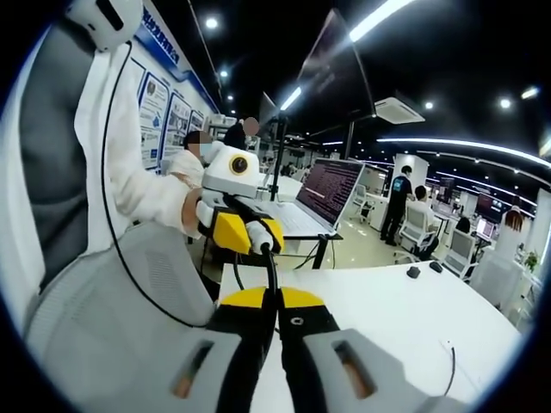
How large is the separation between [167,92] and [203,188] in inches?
100.41

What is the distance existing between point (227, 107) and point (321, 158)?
4.870 m

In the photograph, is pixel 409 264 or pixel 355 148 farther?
pixel 355 148

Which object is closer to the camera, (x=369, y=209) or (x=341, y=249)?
(x=341, y=249)

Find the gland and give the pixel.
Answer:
(258,237)

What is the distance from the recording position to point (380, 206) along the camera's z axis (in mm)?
3706

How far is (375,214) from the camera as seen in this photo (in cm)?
385.0

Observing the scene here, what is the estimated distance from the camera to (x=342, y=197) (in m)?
0.556

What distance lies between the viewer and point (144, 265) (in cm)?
20.6

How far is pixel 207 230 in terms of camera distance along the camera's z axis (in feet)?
0.642

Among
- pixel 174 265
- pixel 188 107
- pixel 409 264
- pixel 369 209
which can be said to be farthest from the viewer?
pixel 369 209

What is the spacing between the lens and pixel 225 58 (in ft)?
7.836

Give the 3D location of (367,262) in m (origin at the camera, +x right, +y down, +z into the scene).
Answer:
(1.292, 0.768, 2.245)

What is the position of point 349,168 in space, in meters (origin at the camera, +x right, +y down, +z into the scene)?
(0.250, -0.136, 0.571)

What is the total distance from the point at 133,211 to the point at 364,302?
2.011ft

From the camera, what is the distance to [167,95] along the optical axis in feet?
5.865

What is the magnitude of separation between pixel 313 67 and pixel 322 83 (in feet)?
0.359

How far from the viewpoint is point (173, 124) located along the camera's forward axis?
2266 mm

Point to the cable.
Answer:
[271, 268]
